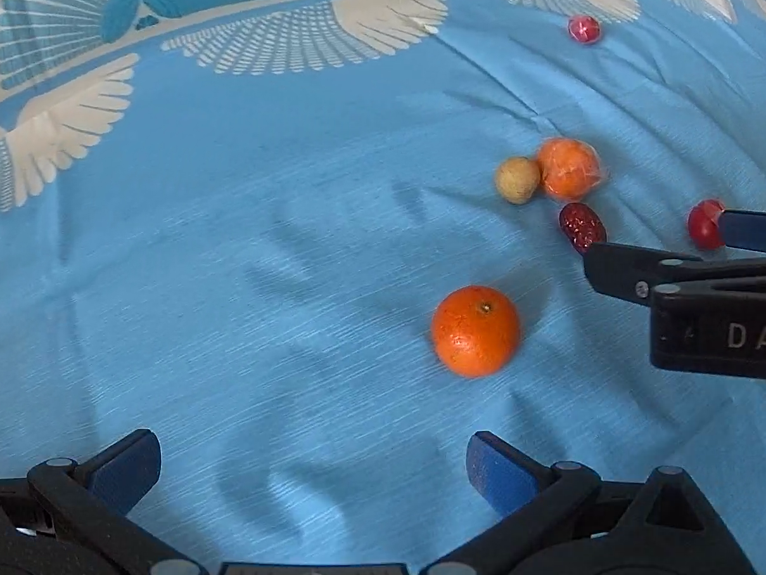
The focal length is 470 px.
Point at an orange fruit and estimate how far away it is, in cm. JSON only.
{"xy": [476, 324], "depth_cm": 17.6}
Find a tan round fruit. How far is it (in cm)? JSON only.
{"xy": [518, 176], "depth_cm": 22.7}
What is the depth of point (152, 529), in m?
0.173
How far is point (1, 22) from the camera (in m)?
0.274
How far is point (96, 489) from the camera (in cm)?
9.5
